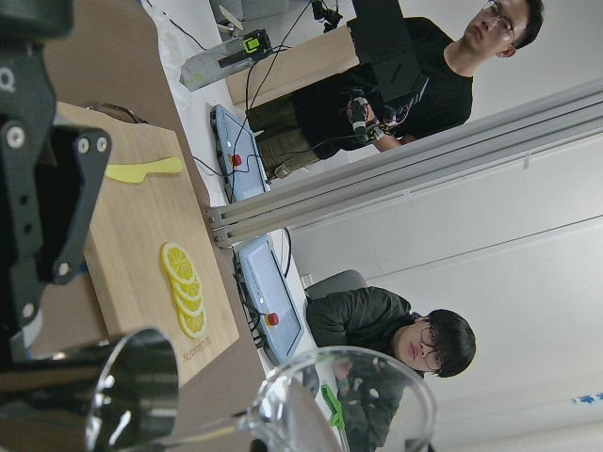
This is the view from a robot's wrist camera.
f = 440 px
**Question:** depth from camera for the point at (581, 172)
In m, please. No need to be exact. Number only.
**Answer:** 2.3

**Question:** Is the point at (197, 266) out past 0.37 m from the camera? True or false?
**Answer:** True.

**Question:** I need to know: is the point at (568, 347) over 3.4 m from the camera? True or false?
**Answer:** False.

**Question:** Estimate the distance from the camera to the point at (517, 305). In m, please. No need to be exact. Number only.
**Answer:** 2.5

